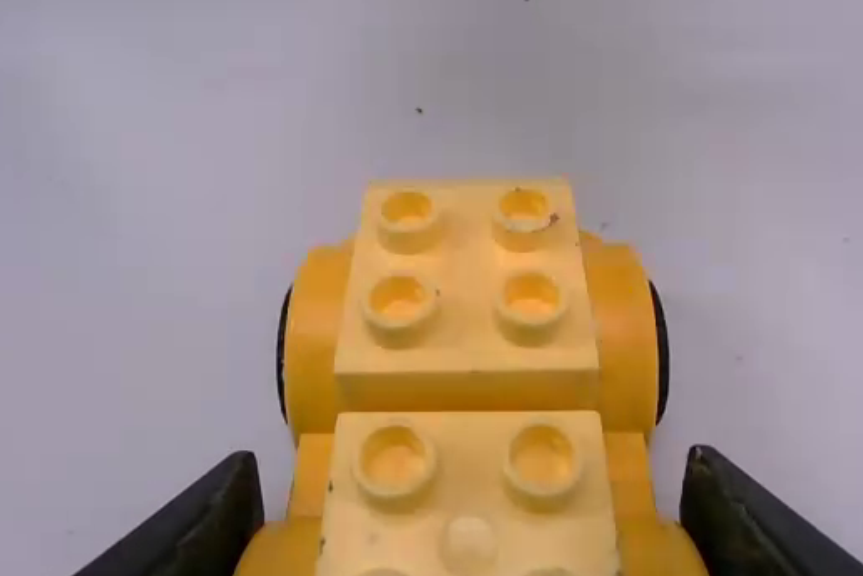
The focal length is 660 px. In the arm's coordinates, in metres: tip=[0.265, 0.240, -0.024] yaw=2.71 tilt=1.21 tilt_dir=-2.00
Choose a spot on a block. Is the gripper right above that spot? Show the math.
Block: at (470, 531)
Spot straight below the gripper: (475, 487)
Gap right in the picture ≈ 0.000 m
Gap up in the picture ≈ -0.014 m
Picture right, in the arm's axes = (cos(yaw), sin(yaw)) = (cos(2.71), sin(2.71)) = (-0.908, 0.418)
Picture up, in the arm's axes = (-sin(yaw), cos(yaw)) = (-0.418, -0.908)
Move = gap right × picture right + gap up × picture up = 0.000 × (-0.908, 0.418) + (-0.014) × (-0.418, -0.908) = (0.006, 0.013) m
Goal = tip + move = (0.265, 0.240) + (0.006, 0.013) = (0.271, 0.253) m
Length of the move = √(0.006² + 0.013²) = 0.014 m
Lined up (within 0.02 m)? 0.014 < 0.02, so yes
